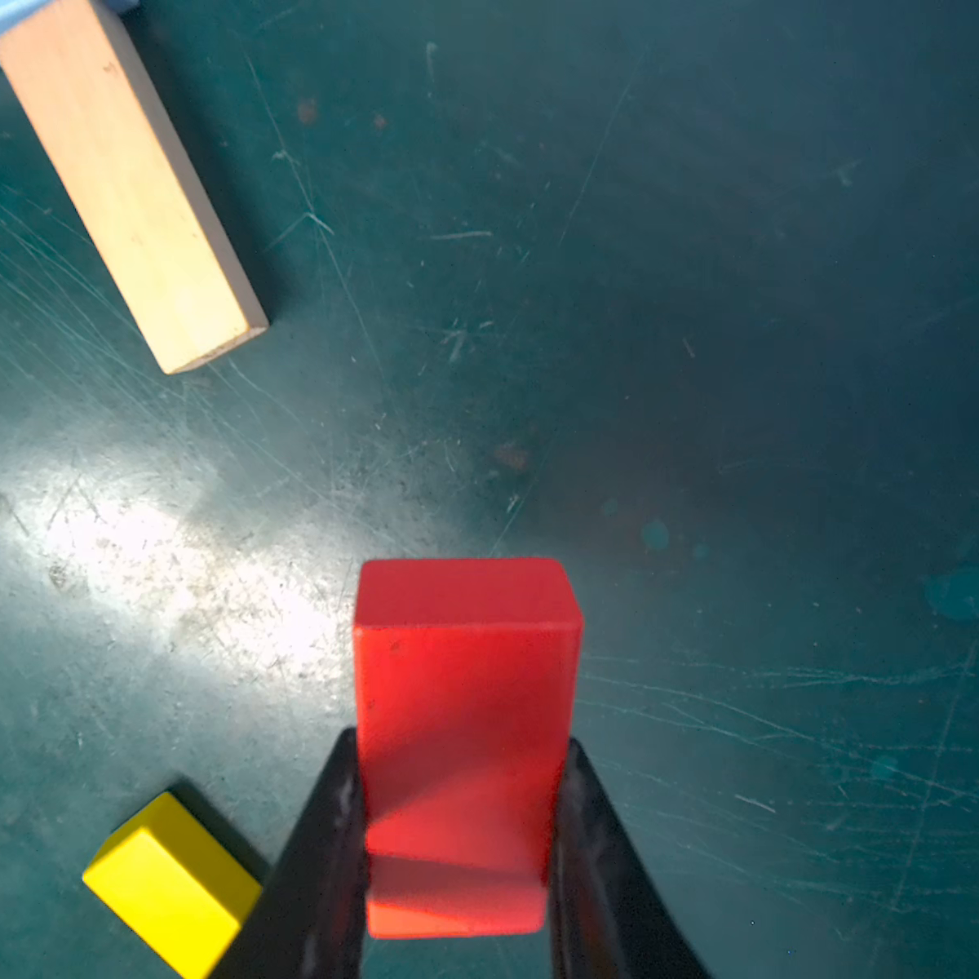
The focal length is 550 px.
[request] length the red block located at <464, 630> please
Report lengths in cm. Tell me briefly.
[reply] About 5.9 centimeters.
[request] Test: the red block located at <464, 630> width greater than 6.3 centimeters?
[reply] Nope.
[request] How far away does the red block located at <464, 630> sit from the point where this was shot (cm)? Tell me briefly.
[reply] That's 7.1 centimeters.
